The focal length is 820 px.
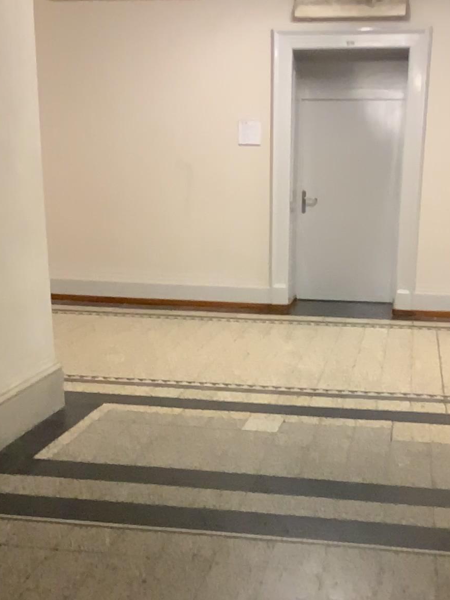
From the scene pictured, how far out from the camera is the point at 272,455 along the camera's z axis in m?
4.00

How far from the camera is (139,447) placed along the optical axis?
4.12 m

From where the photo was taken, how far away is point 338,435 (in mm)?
4269

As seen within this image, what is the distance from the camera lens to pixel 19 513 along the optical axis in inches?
132

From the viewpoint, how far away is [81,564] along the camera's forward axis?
2907 mm

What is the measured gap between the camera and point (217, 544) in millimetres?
3049

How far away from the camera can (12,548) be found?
304 centimetres

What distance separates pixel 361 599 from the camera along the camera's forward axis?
2.63 meters

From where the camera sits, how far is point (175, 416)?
181 inches
